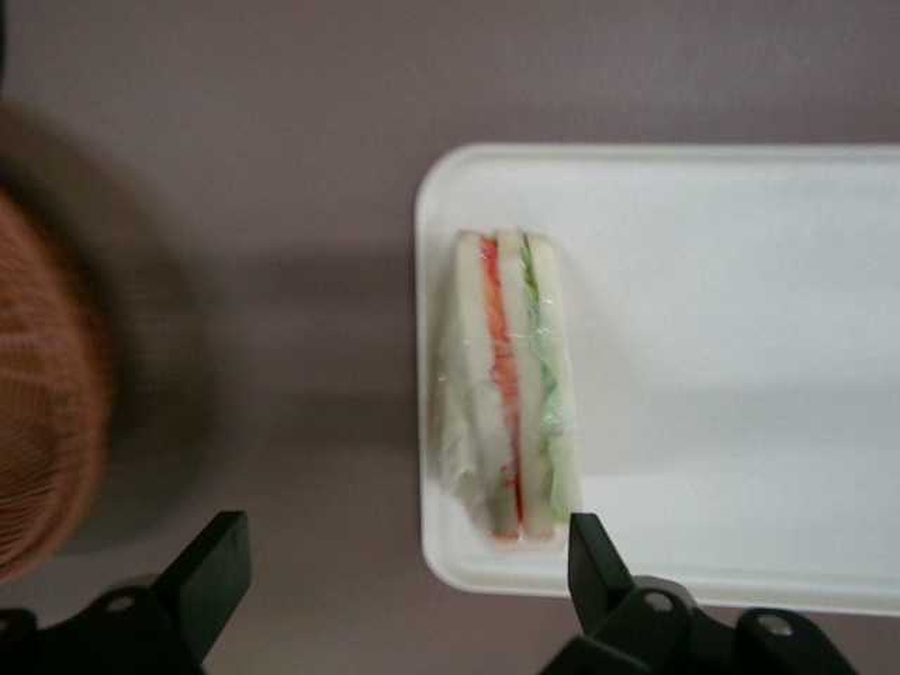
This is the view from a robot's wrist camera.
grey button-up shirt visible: 0
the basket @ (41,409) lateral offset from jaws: Left by 233 millimeters
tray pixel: (731,352)
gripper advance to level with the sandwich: 85 millimeters
